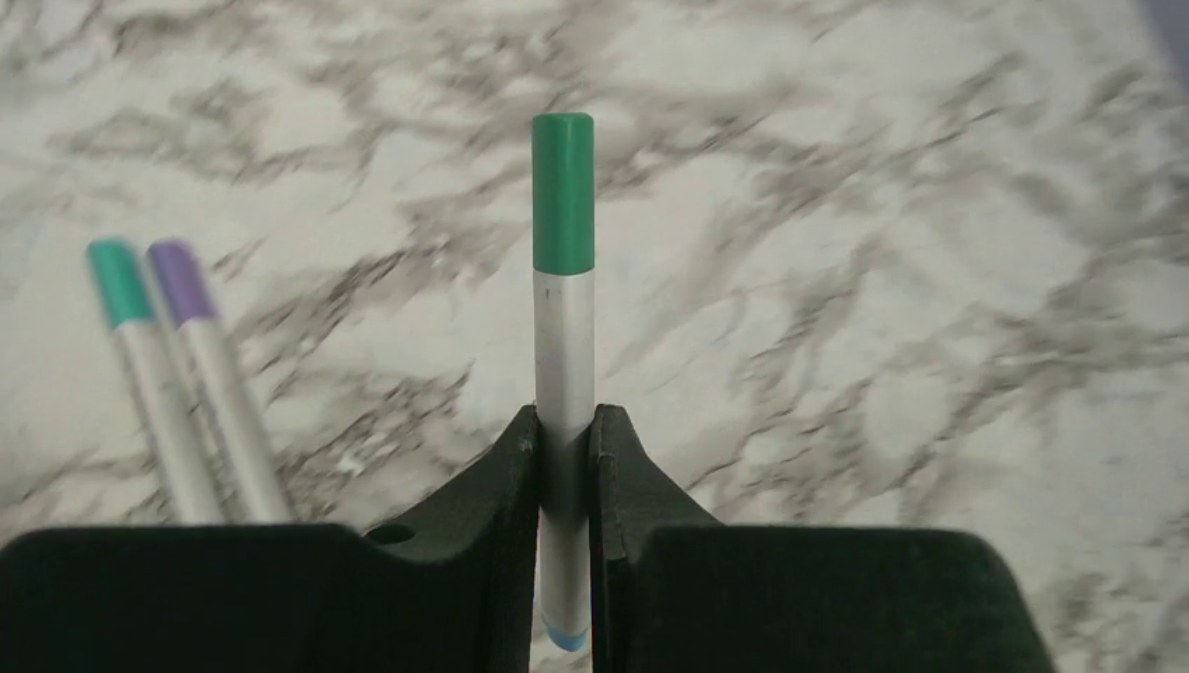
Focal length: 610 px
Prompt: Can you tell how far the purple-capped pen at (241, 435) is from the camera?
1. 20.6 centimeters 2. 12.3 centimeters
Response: 1. 20.6 centimeters

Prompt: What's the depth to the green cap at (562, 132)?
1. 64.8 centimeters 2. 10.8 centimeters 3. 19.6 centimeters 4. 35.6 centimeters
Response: 2. 10.8 centimeters

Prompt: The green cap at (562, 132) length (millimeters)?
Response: 29 millimeters

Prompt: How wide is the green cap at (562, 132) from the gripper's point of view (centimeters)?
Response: 1.1 centimeters

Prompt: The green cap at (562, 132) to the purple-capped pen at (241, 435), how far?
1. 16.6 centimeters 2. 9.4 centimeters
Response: 1. 16.6 centimeters

